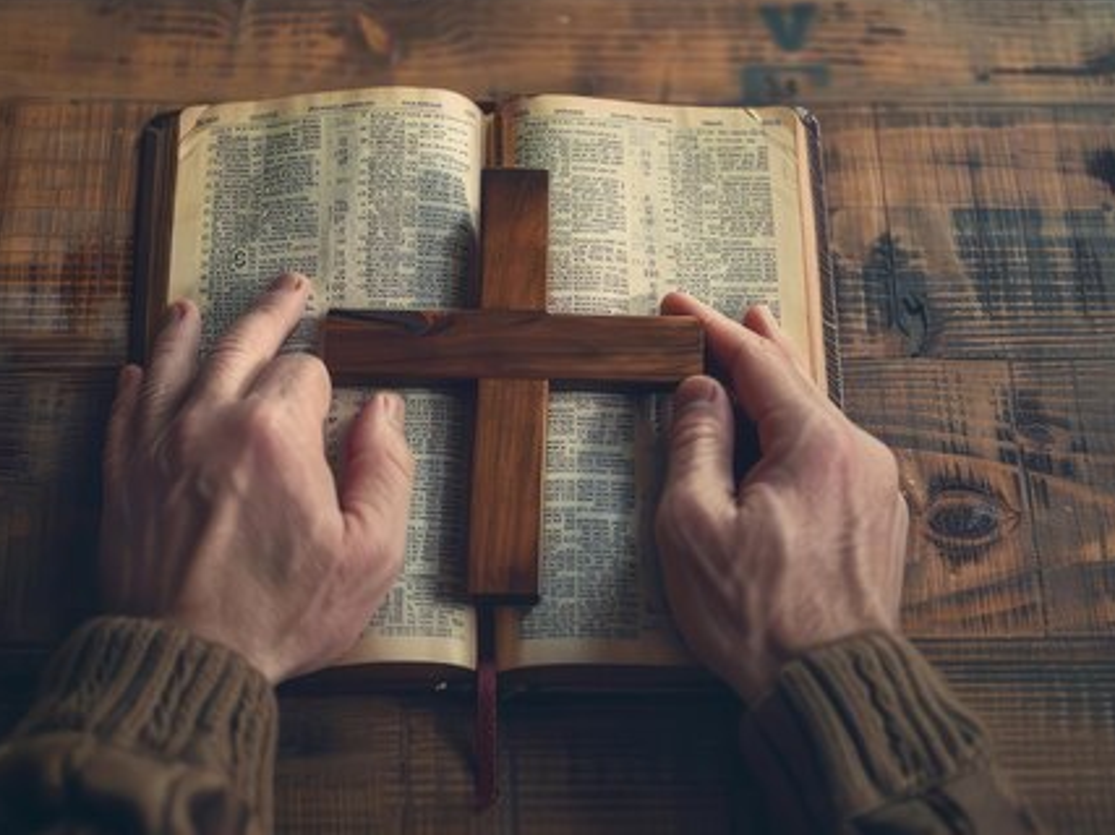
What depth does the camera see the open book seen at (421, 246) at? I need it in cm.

74.5

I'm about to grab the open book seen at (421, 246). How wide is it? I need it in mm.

274

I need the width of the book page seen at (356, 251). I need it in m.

0.120

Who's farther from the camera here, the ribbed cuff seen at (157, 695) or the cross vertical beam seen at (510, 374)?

cross vertical beam

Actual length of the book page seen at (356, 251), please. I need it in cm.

25.4

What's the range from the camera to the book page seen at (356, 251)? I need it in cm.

74.4

